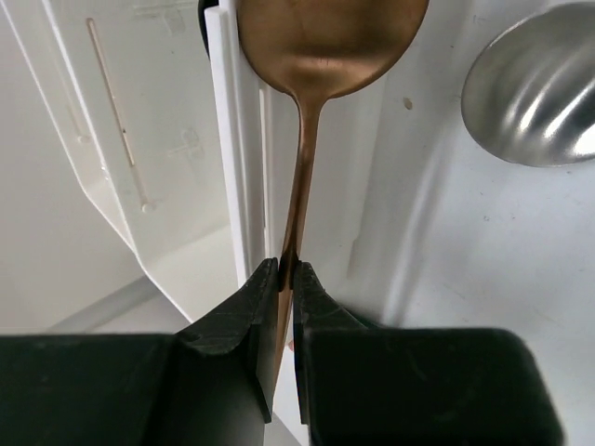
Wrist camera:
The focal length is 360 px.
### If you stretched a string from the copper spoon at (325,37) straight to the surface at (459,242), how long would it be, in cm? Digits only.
11.6

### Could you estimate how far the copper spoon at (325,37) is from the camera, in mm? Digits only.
104

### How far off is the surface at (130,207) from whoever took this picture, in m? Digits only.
0.245

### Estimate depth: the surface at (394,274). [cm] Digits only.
21.8

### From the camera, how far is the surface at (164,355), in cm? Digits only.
3.5

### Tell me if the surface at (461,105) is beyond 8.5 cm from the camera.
Yes

